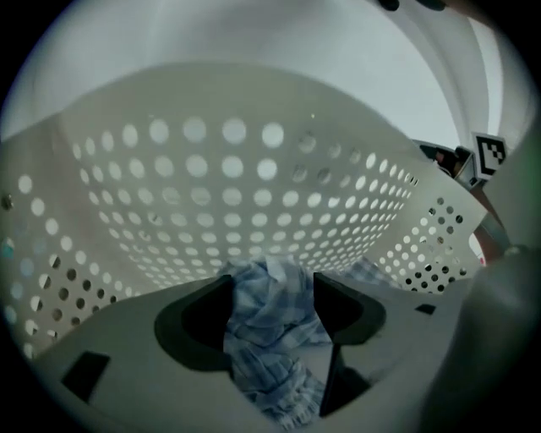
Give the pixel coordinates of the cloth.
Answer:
(270, 331)

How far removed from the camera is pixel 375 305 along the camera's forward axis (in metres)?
0.039
